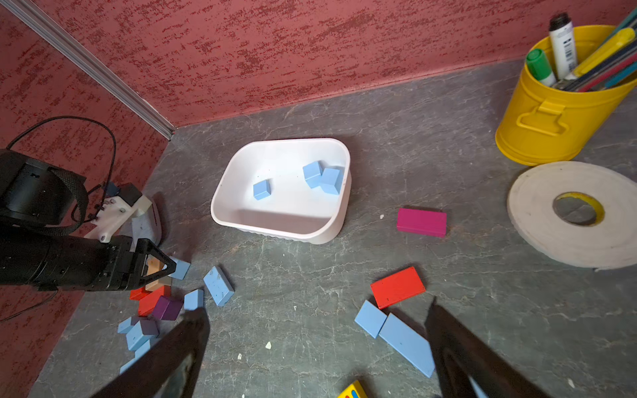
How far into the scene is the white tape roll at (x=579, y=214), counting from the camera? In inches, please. Roughly 10.2 inches
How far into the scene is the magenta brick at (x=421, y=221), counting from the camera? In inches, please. Roughly 12.1 inches
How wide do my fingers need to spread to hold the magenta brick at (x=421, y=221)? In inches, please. Roughly 1.4 inches
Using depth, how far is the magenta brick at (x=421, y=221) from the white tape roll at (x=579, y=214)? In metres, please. Roughly 0.170 metres
